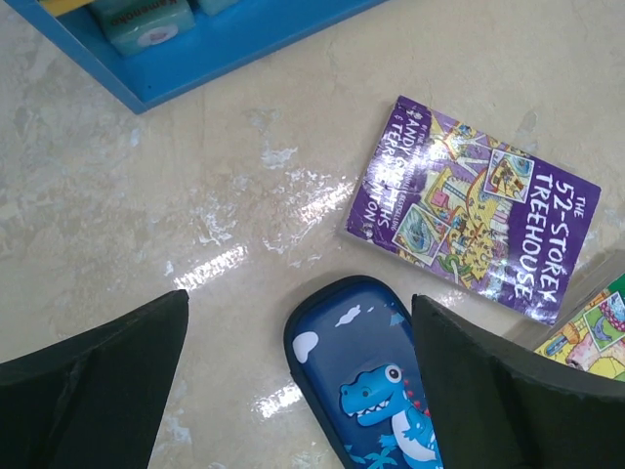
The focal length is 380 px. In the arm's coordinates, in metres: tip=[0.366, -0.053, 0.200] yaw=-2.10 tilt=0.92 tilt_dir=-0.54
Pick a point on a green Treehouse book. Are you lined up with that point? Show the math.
Green Treehouse book: at (596, 337)
Going straight down, the gripper lands at: (304, 281)
Gap right in the image: about 0.247 m
Gap up in the image: about -0.047 m
Image right, in the arm's axes = (cos(yaw), sin(yaw)) = (cos(-2.10), sin(-2.10)) = (-0.505, -0.863)
Image up, in the arm's axes = (-sin(yaw), cos(yaw)) = (0.863, -0.505)
Move = gap right * image right + gap up * image up = 0.247 * (-0.505, -0.863) + (-0.047) * (0.863, -0.505) = (-0.165, -0.189) m
Goal = tip + move = (0.366, -0.053) + (-0.165, -0.189) = (0.201, -0.242) m
Length of the move = sqrt((-0.165)^2 + (-0.189)^2) = 0.251 m
Lined up (within 0.02 m)? 0.251 >= 0.02, so no
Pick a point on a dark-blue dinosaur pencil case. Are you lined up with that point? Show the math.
Dark-blue dinosaur pencil case: at (371, 386)
Going straight down, the gripper lands at: (304, 281)
Gap right in the image: about 0.051 m
Gap up in the image: about -0.078 m
Image right, in the arm's axes = (cos(yaw), sin(yaw)) = (cos(-2.10), sin(-2.10)) = (-0.505, -0.863)
Image up, in the arm's axes = (-sin(yaw), cos(yaw)) = (0.863, -0.505)
Move = gap right * image right + gap up * image up = 0.051 * (-0.505, -0.863) + (-0.078) * (0.863, -0.505) = (-0.093, -0.005) m
Goal = tip + move = (0.366, -0.053) + (-0.093, -0.005) = (0.273, -0.058) m
Length of the move = sqrt((-0.093)^2 + (-0.005)^2) = 0.093 m
Lined up (within 0.02 m)? 0.093 >= 0.02, so no
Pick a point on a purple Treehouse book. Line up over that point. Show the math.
Purple Treehouse book: at (479, 225)
Going straight down, the gripper lands at: (304, 281)
Gap right in the image: about 0.147 m
Gap up in the image: about 0.048 m
Image right, in the arm's axes = (cos(yaw), sin(yaw)) = (cos(-2.10), sin(-2.10)) = (-0.505, -0.863)
Image up, in the arm's axes = (-sin(yaw), cos(yaw)) = (0.863, -0.505)
Move = gap right * image right + gap up * image up = 0.147 * (-0.505, -0.863) + 0.048 * (0.863, -0.505) = (-0.033, -0.151) m
Goal = tip + move = (0.366, -0.053) + (-0.033, -0.151) = (0.333, -0.204) m
Length of the move = sqrt((-0.033)^2 + (-0.151)^2) = 0.155 m
Lined up before the move (within 0.02 m)? 0.155 >= 0.02, so no
